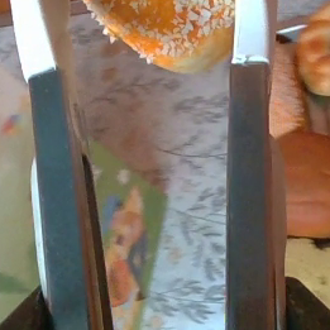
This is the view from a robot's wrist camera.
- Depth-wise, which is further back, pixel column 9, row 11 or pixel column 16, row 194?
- pixel column 9, row 11
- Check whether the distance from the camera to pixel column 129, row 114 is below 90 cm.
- yes
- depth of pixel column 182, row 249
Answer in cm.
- 46.8 cm
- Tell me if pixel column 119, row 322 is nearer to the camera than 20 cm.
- no
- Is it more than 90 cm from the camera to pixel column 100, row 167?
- no
